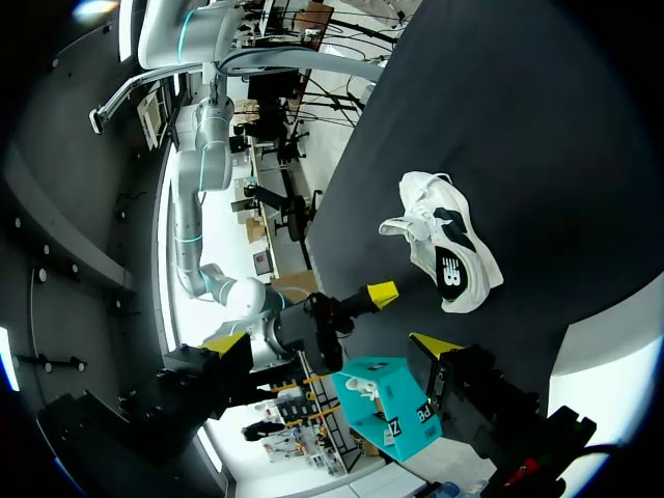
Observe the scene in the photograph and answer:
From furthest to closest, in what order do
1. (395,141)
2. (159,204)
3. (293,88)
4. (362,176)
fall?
(159,204), (293,88), (362,176), (395,141)

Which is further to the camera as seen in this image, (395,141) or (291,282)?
(291,282)

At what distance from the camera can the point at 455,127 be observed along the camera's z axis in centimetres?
30.4

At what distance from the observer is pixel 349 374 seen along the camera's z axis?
61.7 cm

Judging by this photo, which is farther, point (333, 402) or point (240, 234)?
point (240, 234)

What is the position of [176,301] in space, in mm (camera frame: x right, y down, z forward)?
(-2421, 746, 2806)

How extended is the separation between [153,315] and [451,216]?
3548 mm

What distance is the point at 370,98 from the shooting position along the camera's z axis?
1.606 feet

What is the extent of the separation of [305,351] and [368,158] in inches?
20.59

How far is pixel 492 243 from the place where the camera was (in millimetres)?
299

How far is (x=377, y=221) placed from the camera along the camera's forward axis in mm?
609

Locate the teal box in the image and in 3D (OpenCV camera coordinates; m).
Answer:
(389,398), at (0.146, 0.353, 0.436)

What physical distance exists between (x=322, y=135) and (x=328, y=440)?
13.771 ft

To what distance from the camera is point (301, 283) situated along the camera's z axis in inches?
103.95

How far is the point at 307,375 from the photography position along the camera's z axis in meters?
2.606

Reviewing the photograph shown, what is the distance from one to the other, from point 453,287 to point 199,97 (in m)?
7.877

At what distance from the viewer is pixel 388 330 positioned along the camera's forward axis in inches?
25.35

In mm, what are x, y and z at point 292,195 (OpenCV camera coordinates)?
(-719, -1123, 4048)

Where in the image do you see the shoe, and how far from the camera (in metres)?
(446, 244), 0.305 metres
